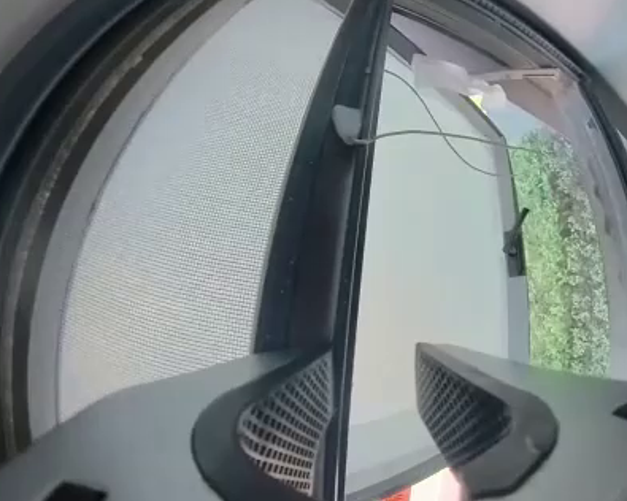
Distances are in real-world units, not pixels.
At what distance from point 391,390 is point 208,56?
501mm

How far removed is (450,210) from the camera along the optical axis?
0.403 meters

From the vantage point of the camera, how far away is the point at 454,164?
17.40 inches

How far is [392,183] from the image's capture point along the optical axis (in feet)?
1.152

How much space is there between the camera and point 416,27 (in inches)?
14.50

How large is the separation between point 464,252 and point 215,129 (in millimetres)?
454

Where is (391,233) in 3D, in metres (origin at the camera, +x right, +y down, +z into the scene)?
(0.111, -0.023, 0.332)

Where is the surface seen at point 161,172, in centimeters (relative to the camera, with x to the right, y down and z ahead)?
(-15.7, -7.3, 22.9)

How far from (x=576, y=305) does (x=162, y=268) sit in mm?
4133

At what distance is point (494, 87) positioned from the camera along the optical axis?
15.33 inches

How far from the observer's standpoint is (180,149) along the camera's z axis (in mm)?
239

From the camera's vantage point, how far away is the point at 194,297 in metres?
0.226

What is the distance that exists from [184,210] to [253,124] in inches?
5.07

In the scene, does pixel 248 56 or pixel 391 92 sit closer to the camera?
pixel 248 56

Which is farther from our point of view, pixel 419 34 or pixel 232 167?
pixel 419 34

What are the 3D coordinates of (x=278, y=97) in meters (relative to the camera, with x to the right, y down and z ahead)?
(-0.056, -0.203, 0.294)

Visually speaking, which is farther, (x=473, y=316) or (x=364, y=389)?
(x=473, y=316)

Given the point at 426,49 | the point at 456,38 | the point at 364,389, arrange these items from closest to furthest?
the point at 364,389, the point at 456,38, the point at 426,49

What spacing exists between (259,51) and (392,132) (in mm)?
252

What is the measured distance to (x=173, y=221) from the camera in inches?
9.01

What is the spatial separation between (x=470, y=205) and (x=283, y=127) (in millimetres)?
416

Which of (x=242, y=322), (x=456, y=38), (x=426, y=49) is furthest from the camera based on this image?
(x=426, y=49)

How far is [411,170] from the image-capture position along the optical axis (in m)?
0.376
